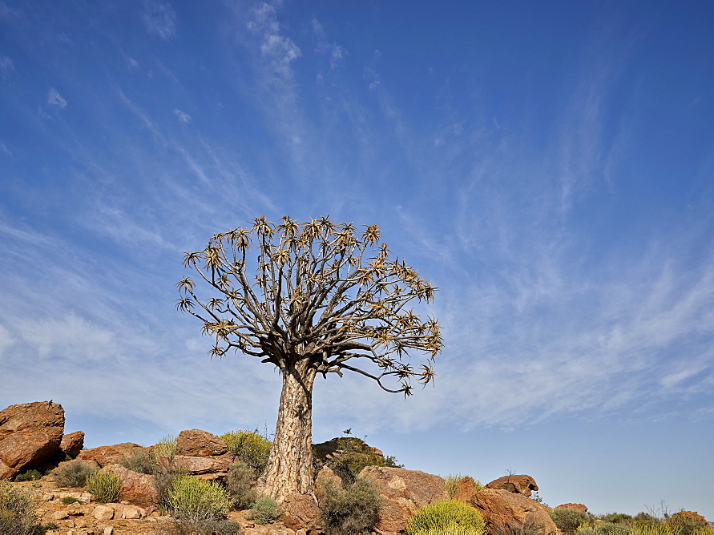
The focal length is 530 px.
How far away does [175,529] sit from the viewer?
36.5ft

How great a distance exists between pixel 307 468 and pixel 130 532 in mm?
5317

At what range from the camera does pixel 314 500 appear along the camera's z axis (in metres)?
14.4

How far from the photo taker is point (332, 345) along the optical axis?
1595 cm

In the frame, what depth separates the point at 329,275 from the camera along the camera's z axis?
1604 centimetres

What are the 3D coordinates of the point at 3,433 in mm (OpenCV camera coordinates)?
(-10766, 5079, 16220)

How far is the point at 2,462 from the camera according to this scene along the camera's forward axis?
15.0 m

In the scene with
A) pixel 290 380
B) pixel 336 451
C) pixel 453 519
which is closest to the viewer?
pixel 453 519

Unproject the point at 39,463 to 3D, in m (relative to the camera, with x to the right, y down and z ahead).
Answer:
(-9.49, 5.87, 15.92)

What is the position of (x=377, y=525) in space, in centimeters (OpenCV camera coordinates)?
(55, 691, 1425)

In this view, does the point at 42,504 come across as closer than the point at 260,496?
Yes

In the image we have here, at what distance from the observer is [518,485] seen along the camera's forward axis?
1778cm

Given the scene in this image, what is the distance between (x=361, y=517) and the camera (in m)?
13.8

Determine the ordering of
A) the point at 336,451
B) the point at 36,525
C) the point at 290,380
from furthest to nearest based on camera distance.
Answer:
the point at 336,451 > the point at 290,380 > the point at 36,525

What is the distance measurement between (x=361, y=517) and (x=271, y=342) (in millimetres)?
5440

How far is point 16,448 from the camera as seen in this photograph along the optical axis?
608 inches

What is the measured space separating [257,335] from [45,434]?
23.8 feet

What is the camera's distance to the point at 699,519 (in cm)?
1710

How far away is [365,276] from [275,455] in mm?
5710

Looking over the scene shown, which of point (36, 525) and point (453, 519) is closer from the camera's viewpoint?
point (36, 525)

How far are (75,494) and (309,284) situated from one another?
7865 mm

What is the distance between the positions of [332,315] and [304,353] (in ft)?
4.67

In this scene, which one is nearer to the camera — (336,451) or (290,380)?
(290,380)
